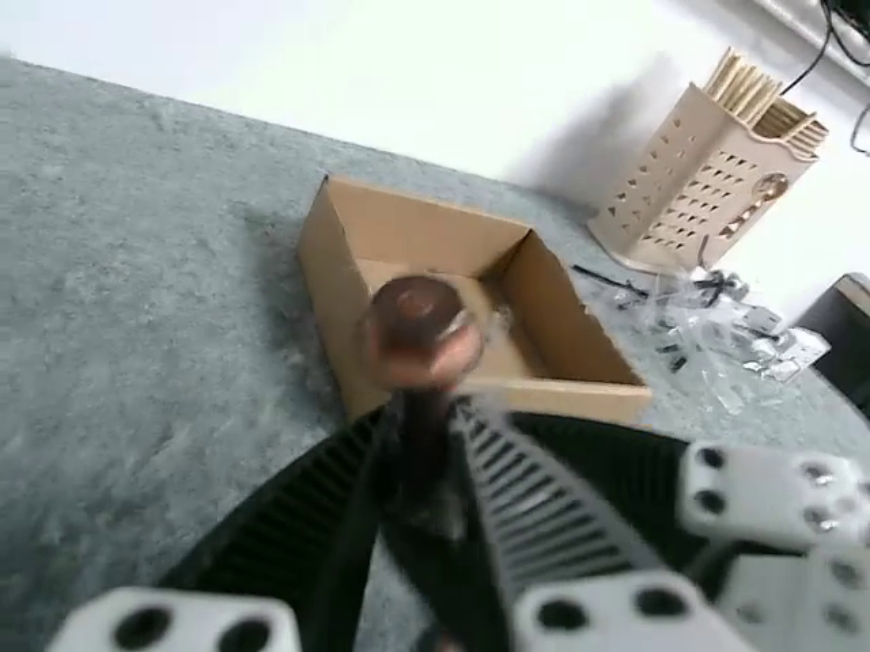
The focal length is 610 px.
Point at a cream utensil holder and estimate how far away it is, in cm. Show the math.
Pixel: (707, 177)
Edge pixels: (644, 270), (749, 126)
Span in pixels = sqrt((749 - 644)^2 + (270 - 126)^2) = 178 px
Actual span ≈ 15.2 cm
Depth = focal length * actual span / span in pixels = 610 * 15.2 / 178 = 52.1 cm
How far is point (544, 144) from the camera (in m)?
0.591
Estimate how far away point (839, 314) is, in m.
1.155
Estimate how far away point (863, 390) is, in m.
1.145
